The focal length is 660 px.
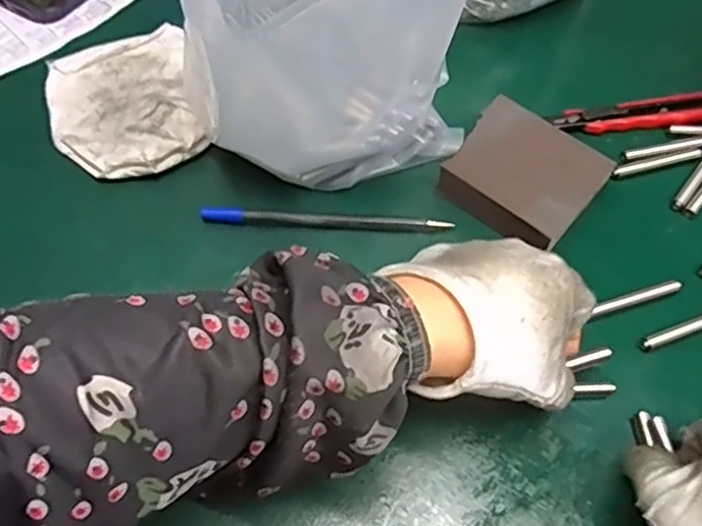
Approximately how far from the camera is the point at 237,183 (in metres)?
0.407

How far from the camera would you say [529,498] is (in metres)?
0.303

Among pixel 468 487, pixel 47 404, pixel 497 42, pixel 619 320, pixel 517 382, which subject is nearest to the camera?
pixel 47 404

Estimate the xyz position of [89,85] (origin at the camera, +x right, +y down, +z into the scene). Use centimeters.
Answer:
(-17.0, -11.6, 43.8)

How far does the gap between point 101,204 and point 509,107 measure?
252mm

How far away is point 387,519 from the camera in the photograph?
11.86 inches

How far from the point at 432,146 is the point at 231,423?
23.3 centimetres

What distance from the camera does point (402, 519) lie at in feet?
0.987

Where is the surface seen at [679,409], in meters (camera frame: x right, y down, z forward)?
(0.163, 0.073, 0.321)

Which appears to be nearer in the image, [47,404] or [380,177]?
[47,404]

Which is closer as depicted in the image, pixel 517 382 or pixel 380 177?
pixel 517 382

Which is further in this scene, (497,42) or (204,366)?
(497,42)

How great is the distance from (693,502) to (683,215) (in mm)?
195

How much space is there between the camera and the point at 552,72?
52.6 centimetres

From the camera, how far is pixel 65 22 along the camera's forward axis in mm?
477

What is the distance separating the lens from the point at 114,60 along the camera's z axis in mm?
449

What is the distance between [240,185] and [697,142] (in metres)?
0.286

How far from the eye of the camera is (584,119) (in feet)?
1.358

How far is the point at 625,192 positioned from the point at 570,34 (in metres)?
0.181

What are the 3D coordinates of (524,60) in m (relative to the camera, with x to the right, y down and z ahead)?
(0.134, -0.156, 0.505)

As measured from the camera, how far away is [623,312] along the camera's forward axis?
35.1 cm

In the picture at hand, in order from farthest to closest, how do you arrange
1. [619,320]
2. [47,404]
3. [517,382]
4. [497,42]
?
[497,42] → [619,320] → [517,382] → [47,404]

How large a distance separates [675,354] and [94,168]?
34.3 cm
